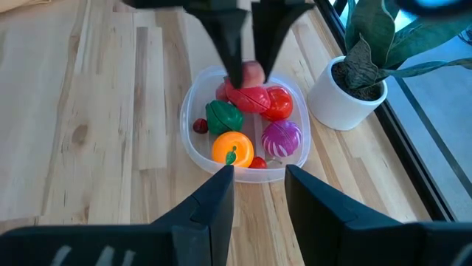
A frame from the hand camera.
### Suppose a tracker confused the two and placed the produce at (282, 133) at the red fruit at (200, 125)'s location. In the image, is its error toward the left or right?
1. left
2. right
1

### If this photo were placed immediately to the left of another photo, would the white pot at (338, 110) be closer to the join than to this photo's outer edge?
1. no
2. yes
2

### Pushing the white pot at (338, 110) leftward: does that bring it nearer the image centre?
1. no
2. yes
2

